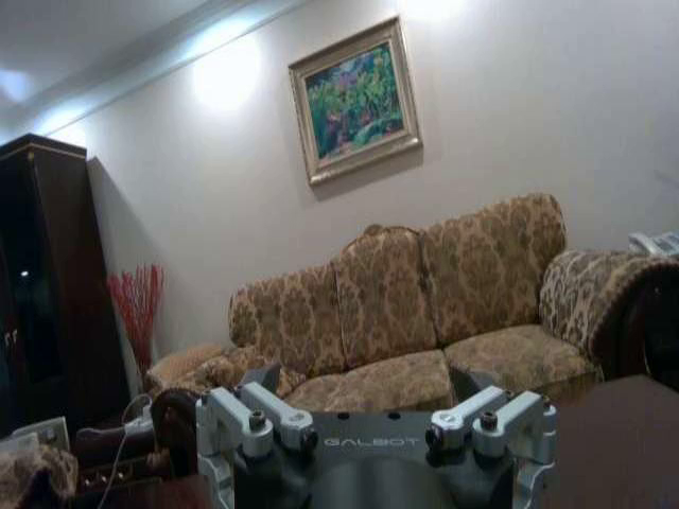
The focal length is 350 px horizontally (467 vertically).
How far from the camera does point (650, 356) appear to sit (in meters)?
1.259

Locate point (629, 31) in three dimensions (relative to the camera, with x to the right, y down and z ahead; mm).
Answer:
(1713, -1026, 2033)

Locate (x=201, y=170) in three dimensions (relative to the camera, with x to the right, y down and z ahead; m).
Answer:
(-1.087, -0.528, 2.657)

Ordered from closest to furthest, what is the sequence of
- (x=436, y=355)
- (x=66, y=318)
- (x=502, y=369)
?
(x=502, y=369) < (x=436, y=355) < (x=66, y=318)

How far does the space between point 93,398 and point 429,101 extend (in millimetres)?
2902

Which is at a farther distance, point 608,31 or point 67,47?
point 67,47

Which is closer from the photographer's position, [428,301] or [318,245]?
[428,301]

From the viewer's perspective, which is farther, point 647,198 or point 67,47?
point 67,47

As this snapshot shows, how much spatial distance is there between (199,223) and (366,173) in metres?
1.324

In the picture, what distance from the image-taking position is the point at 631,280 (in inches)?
48.00

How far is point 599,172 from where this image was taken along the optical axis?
2.096m

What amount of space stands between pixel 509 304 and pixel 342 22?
5.803 feet

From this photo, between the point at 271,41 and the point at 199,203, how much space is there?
105.3cm

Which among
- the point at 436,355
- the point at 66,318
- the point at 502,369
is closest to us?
the point at 502,369

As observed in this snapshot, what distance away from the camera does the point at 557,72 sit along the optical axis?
2.123 metres

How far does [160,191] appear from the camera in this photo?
2738 mm

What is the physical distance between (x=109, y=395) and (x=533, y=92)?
3.447 metres

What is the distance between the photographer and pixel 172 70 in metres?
2.675

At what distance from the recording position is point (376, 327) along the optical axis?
203.5cm

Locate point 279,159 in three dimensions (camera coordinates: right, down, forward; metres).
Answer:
(-0.456, -0.559, 2.525)

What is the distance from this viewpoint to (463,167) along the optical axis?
226.7 centimetres

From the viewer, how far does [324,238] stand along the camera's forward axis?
248.0 cm

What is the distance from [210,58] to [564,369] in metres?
2.688
